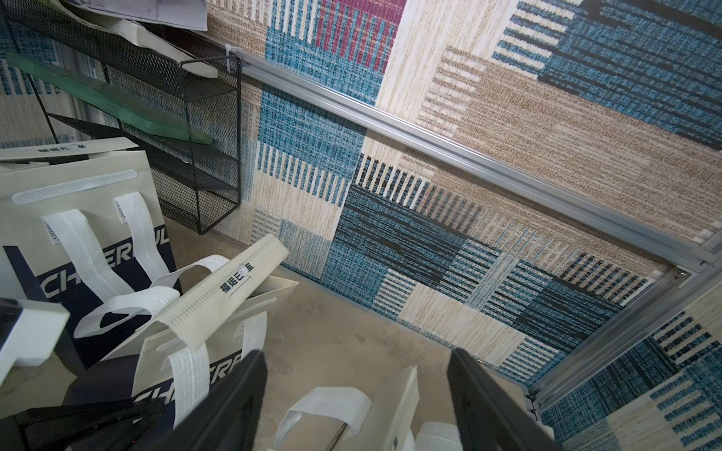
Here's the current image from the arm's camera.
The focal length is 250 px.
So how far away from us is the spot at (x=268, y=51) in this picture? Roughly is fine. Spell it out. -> eighteen inches
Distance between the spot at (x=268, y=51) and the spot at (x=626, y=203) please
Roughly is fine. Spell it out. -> twenty-five inches
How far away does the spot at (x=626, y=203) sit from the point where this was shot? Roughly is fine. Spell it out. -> sixteen inches
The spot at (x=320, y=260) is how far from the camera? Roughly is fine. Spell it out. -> twenty-four inches
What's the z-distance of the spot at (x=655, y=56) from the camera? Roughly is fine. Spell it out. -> thirteen inches
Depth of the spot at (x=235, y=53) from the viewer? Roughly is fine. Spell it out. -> seventeen inches
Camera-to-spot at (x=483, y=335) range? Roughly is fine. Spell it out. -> twenty-three inches
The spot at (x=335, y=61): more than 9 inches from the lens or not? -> yes
